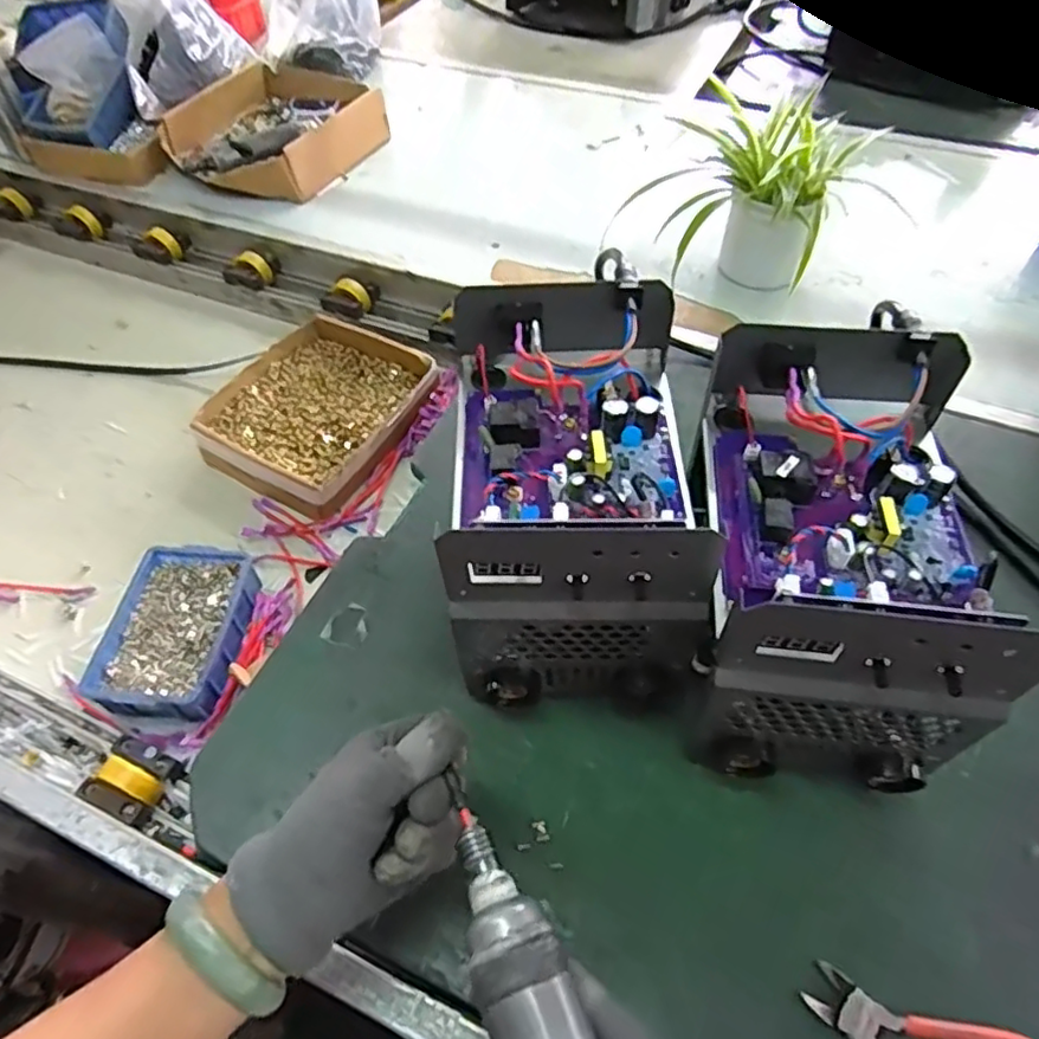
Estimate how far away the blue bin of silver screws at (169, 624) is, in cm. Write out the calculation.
Opposite edges: (213, 548), (133, 717)
True size ~ 16.2 cm
Size in pixels = sqrt((213 - 133)**2 + (717 - 548)**2) = 187 px
Focal length ~ 710 px
Distance = focal length * true size / size in pixels = 710 * 16.2 / 187 = 61.5 cm
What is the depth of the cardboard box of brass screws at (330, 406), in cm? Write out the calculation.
Opposite edges: (385, 336), (250, 489)
True size ~ 22.1 cm
Size in pixels = sqrt((385 - 250)**2 + (489 - 336)**2) = 204 px
Distance = focal length * true size / size in pixels = 710 * 22.1 / 204 = 76.9 cm
